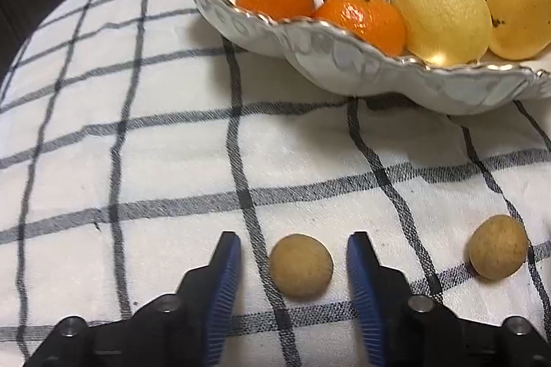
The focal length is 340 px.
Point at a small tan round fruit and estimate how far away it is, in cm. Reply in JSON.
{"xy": [302, 268], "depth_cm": 10.9}
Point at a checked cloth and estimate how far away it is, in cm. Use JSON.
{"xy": [140, 137], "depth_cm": 16.0}
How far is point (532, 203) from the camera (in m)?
0.137
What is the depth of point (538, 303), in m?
0.109
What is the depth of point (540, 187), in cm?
14.2
